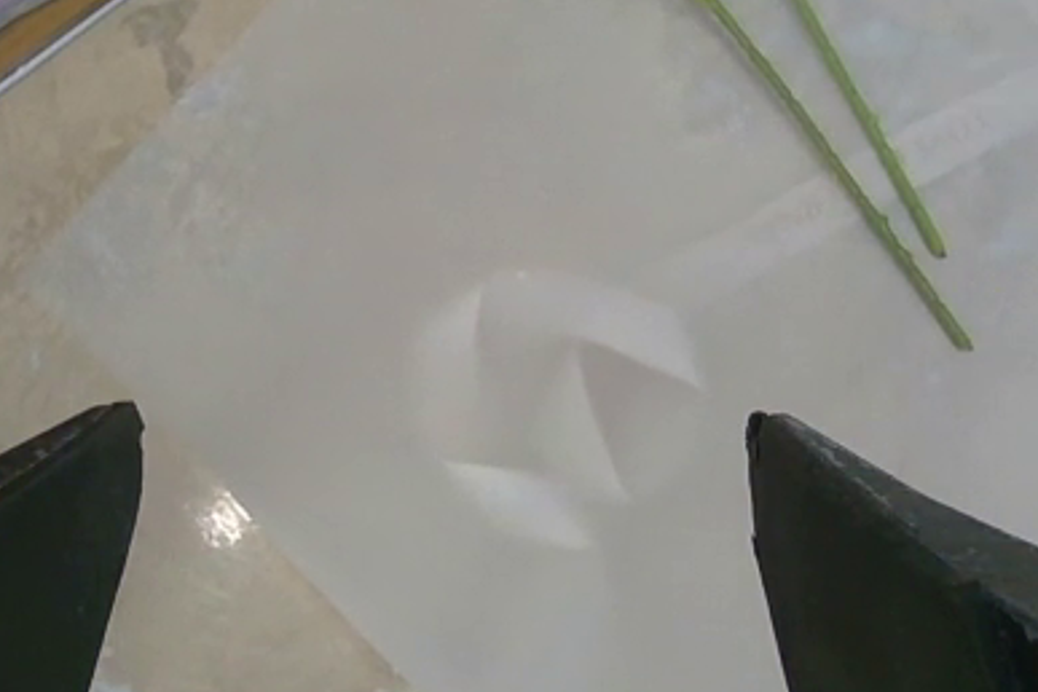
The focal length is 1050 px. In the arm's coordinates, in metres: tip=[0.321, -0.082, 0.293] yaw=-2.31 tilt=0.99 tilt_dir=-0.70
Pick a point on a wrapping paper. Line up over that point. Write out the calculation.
Wrapping paper: pixel (465, 269)
Where the gripper would land: (508, 420)
Gap right in the image ≈ -0.018 m
Gap up in the image ≈ 0.062 m
Image right, in the arm's axes = (cos(yaw), sin(yaw)) = (cos(-2.31), sin(-2.31)) = (-0.674, -0.739)
Image up, in the arm's axes = (-sin(yaw), cos(yaw)) = (0.739, -0.674)
Move = gap right × image right + gap up × image up = -0.018 × (-0.674, -0.739) + 0.062 × (0.739, -0.674) = (0.058, -0.028) m
Goal = tip + move = (0.321, -0.082) + (0.058, -0.028) = (0.379, -0.110) m
Length of the move = √(0.058² + (-0.028)²) = 0.064 m
Lined up before moving (within 0.02 m)? 0.064 ≥ 0.02, so no
